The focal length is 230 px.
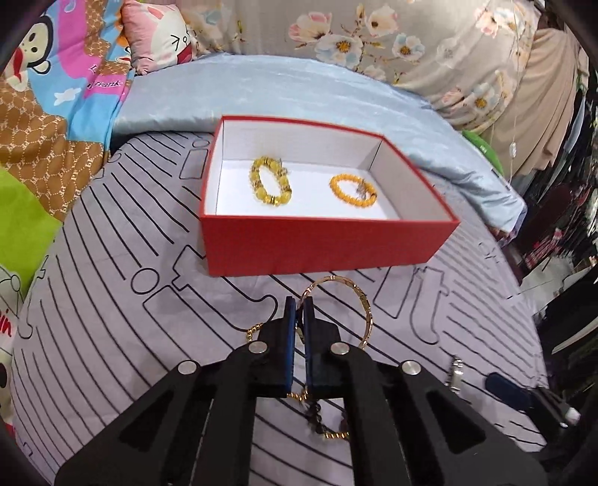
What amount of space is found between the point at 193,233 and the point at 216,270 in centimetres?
5.4

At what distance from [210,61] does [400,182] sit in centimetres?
90.0

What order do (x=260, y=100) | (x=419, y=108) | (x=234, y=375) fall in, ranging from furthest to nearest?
(x=419, y=108)
(x=260, y=100)
(x=234, y=375)

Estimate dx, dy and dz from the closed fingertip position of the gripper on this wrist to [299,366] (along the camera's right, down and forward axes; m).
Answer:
(0.001, 0.052, 0.015)

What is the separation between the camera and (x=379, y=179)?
1.055 ft

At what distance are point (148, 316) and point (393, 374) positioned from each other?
6.39 inches

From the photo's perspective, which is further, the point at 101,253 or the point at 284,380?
the point at 101,253

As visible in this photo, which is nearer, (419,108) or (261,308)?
(261,308)

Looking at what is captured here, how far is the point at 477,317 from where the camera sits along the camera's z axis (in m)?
0.198

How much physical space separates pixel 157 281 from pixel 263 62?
3.075 ft

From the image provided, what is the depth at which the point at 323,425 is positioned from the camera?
119mm

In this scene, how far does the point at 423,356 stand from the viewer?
163mm

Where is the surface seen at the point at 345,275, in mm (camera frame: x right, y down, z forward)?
(42, 29, 202)

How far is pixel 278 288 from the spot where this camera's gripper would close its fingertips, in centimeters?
5.3

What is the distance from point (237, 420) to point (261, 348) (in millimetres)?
33

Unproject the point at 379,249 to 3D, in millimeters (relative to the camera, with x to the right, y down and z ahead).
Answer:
(68, 5, 187)

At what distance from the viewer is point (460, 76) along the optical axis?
72.1cm

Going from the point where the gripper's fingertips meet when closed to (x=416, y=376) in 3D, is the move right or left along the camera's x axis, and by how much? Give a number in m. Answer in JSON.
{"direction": "right", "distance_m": 0.038}

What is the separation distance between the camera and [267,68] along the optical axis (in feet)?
2.169

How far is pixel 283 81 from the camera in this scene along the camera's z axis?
530mm

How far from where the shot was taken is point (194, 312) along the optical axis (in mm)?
151

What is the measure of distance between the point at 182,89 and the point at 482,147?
1.189 m

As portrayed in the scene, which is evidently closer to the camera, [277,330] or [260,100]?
[277,330]

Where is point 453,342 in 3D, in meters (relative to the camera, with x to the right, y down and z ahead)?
(0.154, 0.099, 0.176)

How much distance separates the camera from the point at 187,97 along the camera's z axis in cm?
34.1

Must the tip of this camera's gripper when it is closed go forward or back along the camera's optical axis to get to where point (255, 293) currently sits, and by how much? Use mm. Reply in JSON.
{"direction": "forward", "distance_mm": 44}

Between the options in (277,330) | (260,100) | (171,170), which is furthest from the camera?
(260,100)
